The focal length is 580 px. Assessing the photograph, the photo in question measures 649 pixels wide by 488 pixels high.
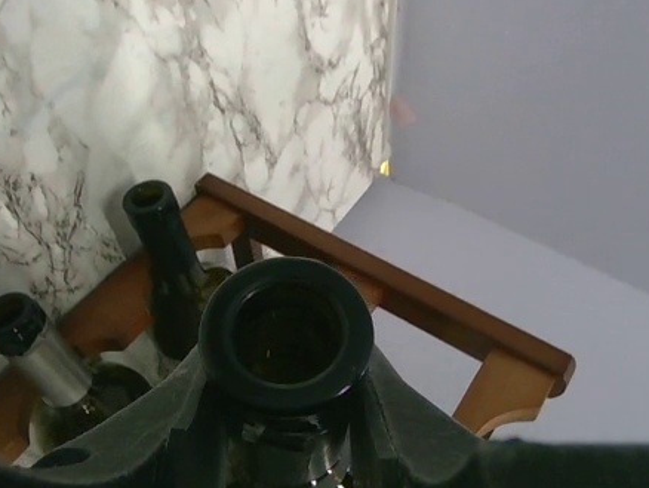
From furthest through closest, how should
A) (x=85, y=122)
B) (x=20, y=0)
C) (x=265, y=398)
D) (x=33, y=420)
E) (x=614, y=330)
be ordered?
(x=614, y=330) → (x=33, y=420) → (x=85, y=122) → (x=20, y=0) → (x=265, y=398)

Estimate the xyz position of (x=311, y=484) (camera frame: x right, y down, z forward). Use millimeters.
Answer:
(-3, 56, 134)

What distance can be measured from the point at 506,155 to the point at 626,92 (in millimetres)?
146

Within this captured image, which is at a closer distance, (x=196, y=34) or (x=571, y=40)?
(x=196, y=34)

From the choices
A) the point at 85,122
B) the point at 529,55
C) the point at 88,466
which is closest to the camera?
the point at 88,466

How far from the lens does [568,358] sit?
12.41 inches

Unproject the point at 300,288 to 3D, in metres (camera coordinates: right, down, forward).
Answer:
(-0.005, 0.009, 0.114)

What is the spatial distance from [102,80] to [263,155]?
0.180m

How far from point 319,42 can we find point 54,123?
245mm

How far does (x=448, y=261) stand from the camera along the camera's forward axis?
0.690m

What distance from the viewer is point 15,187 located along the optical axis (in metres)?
0.286

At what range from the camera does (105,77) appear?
305mm

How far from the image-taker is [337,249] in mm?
367

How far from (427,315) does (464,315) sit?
2.4cm

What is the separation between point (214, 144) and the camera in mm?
409

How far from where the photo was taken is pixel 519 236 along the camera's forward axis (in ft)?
2.307

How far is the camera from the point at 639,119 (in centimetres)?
51.2

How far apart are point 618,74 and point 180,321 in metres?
0.411

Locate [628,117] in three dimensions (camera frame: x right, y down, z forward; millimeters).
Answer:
(269, -111, 516)

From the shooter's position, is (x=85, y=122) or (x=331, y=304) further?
(x=85, y=122)

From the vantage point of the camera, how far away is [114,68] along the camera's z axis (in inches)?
12.09

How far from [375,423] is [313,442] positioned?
0.119 feet

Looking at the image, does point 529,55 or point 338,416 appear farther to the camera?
point 529,55
